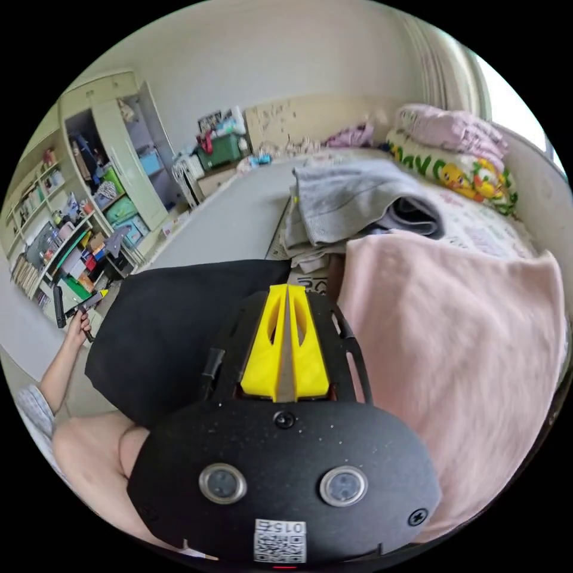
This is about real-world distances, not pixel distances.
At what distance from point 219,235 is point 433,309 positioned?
62.0 cm

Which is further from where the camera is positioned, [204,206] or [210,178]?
[210,178]

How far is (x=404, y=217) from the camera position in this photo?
247 mm

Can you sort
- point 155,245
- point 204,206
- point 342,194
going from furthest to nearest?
1. point 155,245
2. point 204,206
3. point 342,194

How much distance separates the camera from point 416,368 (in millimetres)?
118

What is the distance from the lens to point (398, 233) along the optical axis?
0.202m

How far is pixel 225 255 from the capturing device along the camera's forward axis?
469 mm

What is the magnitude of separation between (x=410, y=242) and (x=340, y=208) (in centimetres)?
17.3

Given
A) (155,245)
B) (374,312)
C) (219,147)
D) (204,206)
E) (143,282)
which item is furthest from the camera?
(155,245)

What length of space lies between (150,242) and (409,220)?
10.077 ft

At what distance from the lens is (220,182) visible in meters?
1.708

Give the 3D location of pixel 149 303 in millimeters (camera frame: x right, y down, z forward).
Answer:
(-352, 33, 344)

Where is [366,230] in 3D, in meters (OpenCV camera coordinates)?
(0.145, -0.110, 0.278)

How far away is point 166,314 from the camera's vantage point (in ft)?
1.050

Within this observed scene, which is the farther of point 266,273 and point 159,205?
point 159,205

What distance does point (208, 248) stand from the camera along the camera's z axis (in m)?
0.522

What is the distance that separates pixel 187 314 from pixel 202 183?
2.173 meters

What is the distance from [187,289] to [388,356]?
0.406 metres

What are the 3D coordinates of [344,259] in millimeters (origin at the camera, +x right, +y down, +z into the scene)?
(111, -60, 316)

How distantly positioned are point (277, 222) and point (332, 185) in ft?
0.748

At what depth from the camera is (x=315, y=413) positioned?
47 millimetres

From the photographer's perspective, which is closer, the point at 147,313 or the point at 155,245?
the point at 147,313

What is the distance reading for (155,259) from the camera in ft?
1.965
